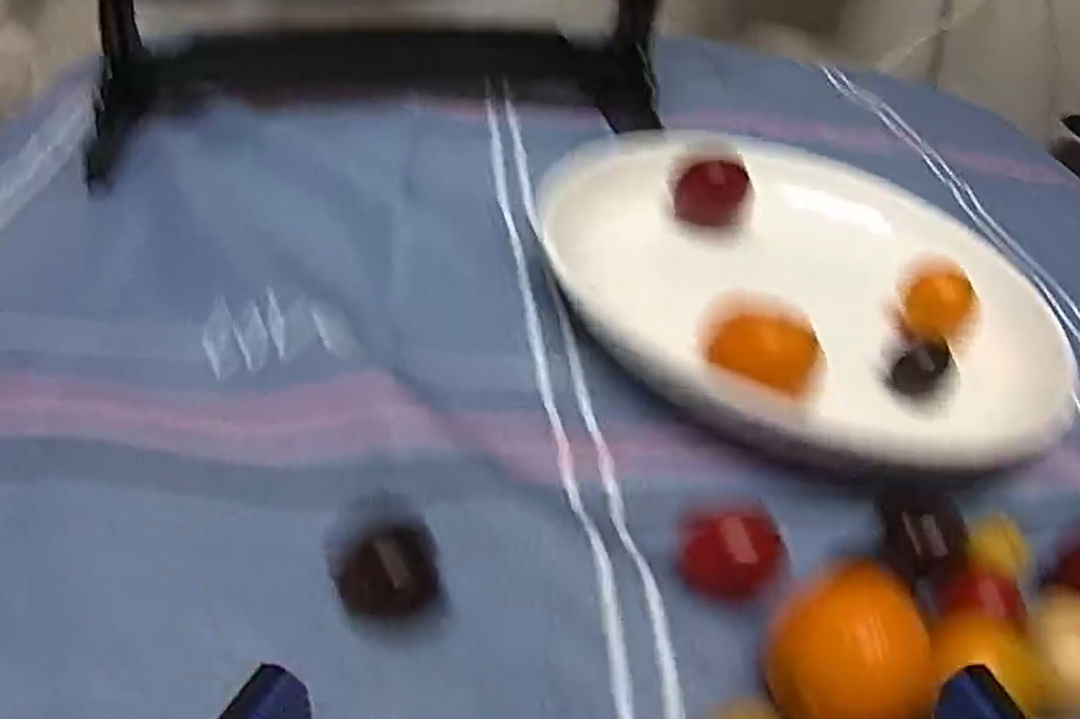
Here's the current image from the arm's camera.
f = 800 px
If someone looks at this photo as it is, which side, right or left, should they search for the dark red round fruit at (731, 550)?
right

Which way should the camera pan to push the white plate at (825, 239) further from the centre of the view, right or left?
left

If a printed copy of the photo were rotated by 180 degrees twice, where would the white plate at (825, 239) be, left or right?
right

